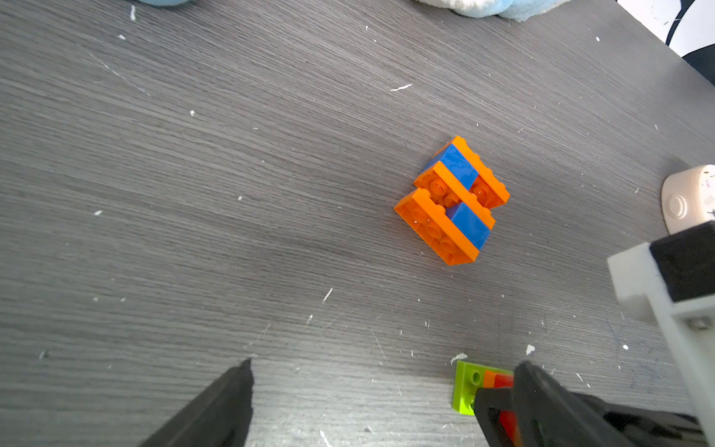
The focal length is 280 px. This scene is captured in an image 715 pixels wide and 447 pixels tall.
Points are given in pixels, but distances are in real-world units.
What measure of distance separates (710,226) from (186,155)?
0.857 feet

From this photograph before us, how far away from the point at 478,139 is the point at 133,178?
0.872ft

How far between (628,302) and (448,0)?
22.4 centimetres

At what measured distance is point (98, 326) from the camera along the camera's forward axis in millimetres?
150

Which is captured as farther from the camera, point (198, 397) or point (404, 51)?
point (404, 51)

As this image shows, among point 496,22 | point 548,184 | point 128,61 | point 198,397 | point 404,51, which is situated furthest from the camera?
point 496,22

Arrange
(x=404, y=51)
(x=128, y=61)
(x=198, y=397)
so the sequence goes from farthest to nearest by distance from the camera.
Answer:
(x=404, y=51)
(x=128, y=61)
(x=198, y=397)

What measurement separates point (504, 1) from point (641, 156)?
30.9 centimetres

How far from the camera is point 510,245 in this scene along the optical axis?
25.3 cm

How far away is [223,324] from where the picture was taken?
16.7cm

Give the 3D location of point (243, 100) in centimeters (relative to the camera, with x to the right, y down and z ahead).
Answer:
(-7.7, -7.8, 19.8)

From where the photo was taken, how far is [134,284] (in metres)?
0.158

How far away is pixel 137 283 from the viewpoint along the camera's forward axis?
0.158 metres

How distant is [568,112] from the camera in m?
0.327

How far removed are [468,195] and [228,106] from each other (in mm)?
177

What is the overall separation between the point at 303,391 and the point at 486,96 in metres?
0.292

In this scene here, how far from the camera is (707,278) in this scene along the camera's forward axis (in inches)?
3.99

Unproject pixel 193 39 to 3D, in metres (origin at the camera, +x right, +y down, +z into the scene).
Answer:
(-0.108, -0.113, 0.194)

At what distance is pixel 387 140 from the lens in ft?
0.757

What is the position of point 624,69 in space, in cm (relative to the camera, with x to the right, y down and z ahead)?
(40.5, -21.8, 40.3)

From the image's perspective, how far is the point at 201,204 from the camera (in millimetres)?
176

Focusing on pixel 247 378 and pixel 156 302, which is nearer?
pixel 247 378

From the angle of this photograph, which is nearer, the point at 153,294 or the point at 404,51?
the point at 153,294
